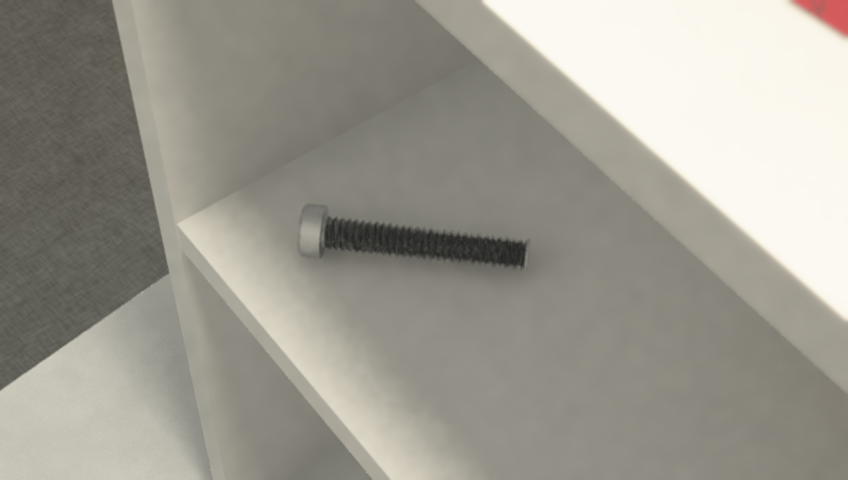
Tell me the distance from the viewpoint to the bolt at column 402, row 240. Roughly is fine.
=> Approx. 404 mm
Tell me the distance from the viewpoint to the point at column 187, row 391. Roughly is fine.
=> Approx. 616 mm
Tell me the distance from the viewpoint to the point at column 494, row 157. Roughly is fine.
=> Approx. 440 mm
